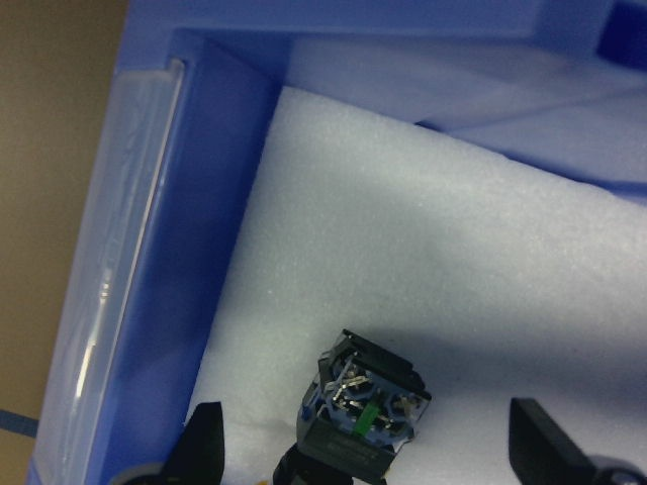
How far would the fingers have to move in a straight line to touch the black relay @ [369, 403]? 0.4 cm in a straight line.
